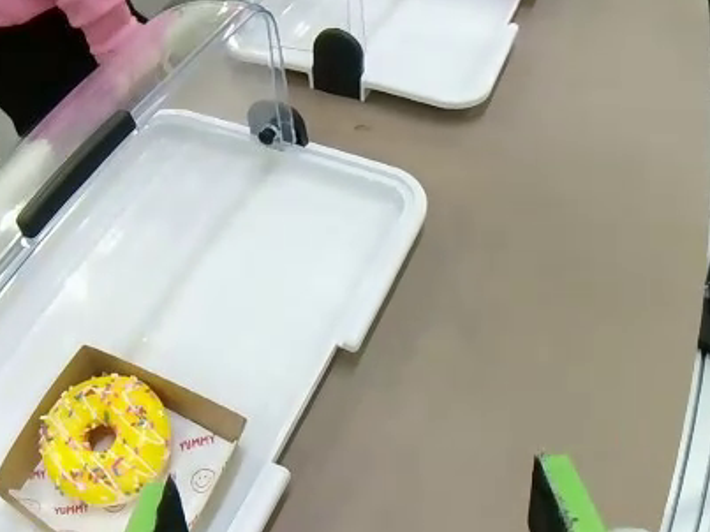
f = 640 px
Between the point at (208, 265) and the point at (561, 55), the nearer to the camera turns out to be the point at (208, 265).
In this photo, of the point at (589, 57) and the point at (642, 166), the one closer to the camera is the point at (642, 166).
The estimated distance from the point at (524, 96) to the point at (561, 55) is 107 mm.
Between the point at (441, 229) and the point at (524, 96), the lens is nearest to the point at (441, 229).
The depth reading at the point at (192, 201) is 561 mm.
